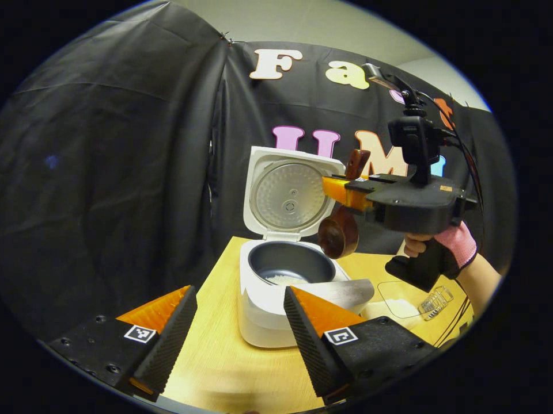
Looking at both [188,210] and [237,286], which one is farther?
[188,210]

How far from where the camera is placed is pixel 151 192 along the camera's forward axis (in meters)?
0.480

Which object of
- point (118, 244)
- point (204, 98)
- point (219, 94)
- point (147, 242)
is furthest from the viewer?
point (219, 94)

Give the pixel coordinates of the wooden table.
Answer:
[221,356]

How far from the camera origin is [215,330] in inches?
10.45

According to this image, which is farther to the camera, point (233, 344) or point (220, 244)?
point (220, 244)

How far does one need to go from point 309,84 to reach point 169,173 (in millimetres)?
779

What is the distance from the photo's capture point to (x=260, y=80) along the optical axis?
28.50 inches

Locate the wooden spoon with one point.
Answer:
(339, 236)

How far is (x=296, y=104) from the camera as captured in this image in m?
0.730

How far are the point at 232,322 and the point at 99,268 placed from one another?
0.392m

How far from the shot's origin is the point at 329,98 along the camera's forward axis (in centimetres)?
69.2

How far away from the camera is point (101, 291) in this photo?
0.931 ft

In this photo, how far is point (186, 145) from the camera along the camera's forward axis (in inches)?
23.64

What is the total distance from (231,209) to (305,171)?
481 millimetres

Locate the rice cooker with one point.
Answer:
[281, 287]

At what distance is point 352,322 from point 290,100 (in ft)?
2.985

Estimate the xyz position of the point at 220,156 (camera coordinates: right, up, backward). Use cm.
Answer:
(-23.6, 25.0, -74.1)

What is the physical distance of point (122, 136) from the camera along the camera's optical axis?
325 mm

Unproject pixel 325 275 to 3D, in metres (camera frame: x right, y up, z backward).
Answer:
(0.114, -0.167, -0.372)
